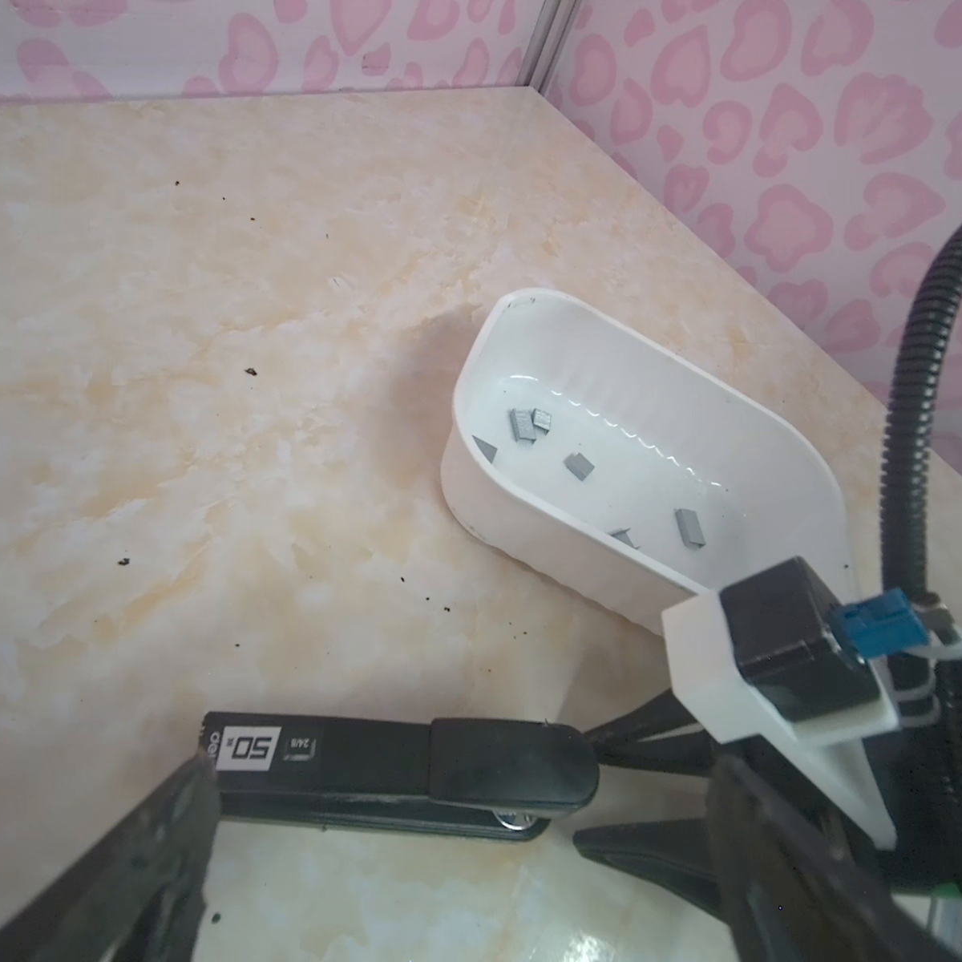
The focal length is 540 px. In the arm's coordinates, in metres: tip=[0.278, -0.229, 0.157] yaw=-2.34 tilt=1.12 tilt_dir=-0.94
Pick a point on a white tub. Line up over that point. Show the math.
White tub: pixel (540, 537)
Where the gripper would land: (326, 854)
Error right in the image ≈ 0.088 m
Error up in the image ≈ 0.128 m
Image right, in the arm's axes = (cos(yaw), sin(yaw)) = (cos(-2.34), sin(-2.34)) = (-0.696, -0.718)
Image up, in the arm's axes = (-sin(yaw), cos(yaw)) = (0.718, -0.696)
Move = error right · image right + error up · image up = 0.088 · (-0.696, -0.718) + 0.128 · (0.718, -0.696) = (0.031, -0.152) m
New position = tip + move = (0.278, -0.229) + (0.031, -0.152) = (0.309, -0.381) m
Length of the move = √(0.031² + (-0.152)²) = 0.155 m
Lined up before the move (within 0.02 m)? 0.155 ≥ 0.02, so no
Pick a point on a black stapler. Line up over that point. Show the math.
Black stapler: pixel (399, 770)
Where the gripper would land: (326, 854)
Error right in the image ≈ 0.016 m
Error up in the image ≈ 0.021 m
Image right, in the arm's axes = (cos(yaw), sin(yaw)) = (cos(-2.34), sin(-2.34)) = (-0.696, -0.718)
Image up, in the arm's axes = (-sin(yaw), cos(yaw)) = (0.718, -0.696)
Move = error right · image right + error up · image up = 0.016 · (-0.696, -0.718) + 0.021 · (0.718, -0.696) = (0.004, -0.026) m
New position = tip + move = (0.278, -0.229) + (0.004, -0.026) = (0.282, -0.255) m
Length of the move = √(0.004² + (-0.026)²) = 0.026 m
Lined up before the move (within 0.02 m)? 0.026 ≥ 0.02, so no
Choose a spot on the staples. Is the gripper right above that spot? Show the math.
Staples: pixel (692, 527)
Where the gripper would land: (326, 854)
Error right in the image ≈ 0.224 m
Error up in the image ≈ 0.177 m
Image right, in the arm's axes = (cos(yaw), sin(yaw)) = (cos(-2.34), sin(-2.34)) = (-0.696, -0.718)
Image up, in the arm's axes = (-sin(yaw), cos(yaw)) = (0.718, -0.696)
Move = error right · image right + error up · image up = 0.224 · (-0.696, -0.718) + 0.177 · (0.718, -0.696) = (-0.029, -0.284) m
New position = tip + move = (0.278, -0.229) + (-0.029, -0.284) = (0.249, -0.513) m
Length of the move = √((-0.029)² + (-0.284)²) = 0.285 m
Lined up (within 0.02 m)? 0.285 ≥ 0.02, so no
